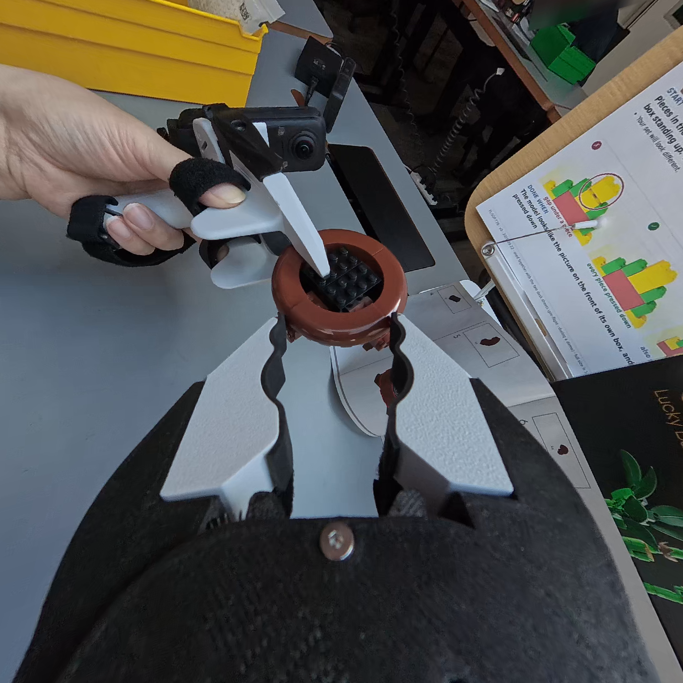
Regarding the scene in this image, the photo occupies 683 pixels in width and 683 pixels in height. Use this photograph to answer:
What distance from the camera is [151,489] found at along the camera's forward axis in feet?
0.204

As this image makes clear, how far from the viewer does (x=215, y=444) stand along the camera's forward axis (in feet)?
0.235

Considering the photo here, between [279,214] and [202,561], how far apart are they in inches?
5.95

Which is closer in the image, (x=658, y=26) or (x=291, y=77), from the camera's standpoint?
(x=291, y=77)

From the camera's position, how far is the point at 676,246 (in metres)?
0.234

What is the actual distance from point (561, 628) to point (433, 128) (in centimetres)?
293.5

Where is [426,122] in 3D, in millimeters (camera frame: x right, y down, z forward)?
(684, -1761, 2302)

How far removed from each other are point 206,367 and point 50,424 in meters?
0.114

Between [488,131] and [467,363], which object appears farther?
[488,131]

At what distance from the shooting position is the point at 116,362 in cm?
24.7

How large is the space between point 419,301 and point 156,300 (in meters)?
0.293

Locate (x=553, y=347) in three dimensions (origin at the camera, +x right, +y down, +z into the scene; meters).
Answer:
(0.214, 0.006, 0.289)

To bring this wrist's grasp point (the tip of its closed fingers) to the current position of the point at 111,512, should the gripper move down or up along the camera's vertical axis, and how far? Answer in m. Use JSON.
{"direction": "down", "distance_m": 0.048}

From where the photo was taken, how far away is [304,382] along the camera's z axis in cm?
31.4

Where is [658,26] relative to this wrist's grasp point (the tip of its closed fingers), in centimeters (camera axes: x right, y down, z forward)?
(295.0, -290.9, 250.8)

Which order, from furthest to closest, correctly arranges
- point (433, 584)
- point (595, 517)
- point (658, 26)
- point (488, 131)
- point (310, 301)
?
point (658, 26)
point (488, 131)
point (595, 517)
point (310, 301)
point (433, 584)

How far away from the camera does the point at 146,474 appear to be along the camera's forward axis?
65 mm

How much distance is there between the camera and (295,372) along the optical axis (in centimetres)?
31.3

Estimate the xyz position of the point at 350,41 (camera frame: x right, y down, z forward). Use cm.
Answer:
(7.4, -237.4, 226.4)

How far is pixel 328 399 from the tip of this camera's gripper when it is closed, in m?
0.183

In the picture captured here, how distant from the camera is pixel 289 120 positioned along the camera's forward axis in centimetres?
22.5

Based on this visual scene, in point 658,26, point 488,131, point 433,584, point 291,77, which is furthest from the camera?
point 658,26

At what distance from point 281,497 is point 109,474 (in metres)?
0.136

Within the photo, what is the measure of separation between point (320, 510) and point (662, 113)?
1.461 ft

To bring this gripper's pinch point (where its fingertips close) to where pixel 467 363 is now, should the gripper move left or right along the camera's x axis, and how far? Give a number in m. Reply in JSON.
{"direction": "right", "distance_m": 0.116}

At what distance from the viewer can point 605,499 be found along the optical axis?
199 mm

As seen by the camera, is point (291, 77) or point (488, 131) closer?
point (291, 77)
